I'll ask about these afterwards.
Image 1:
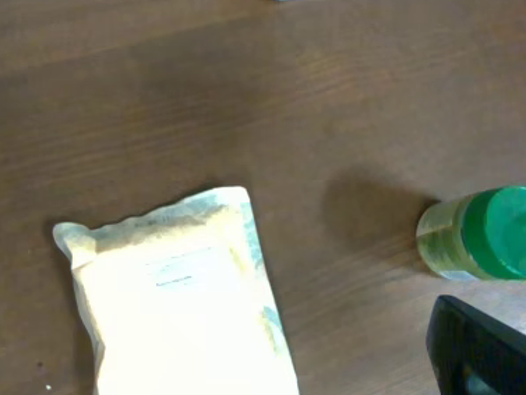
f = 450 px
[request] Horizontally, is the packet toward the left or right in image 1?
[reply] left
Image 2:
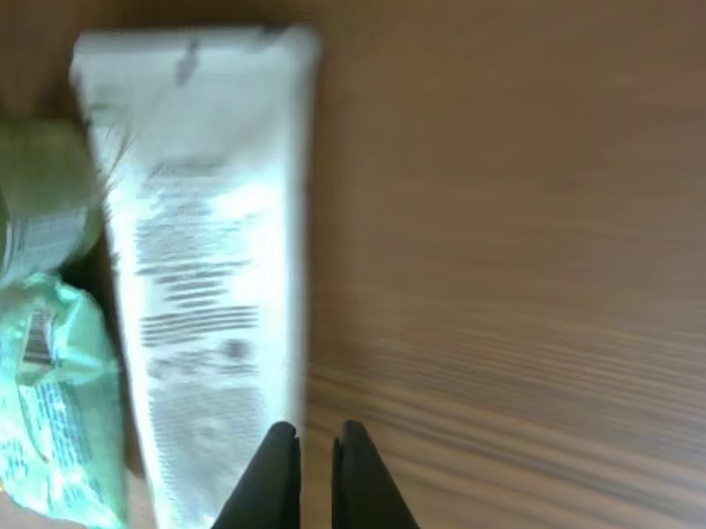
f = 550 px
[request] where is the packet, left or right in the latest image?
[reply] left
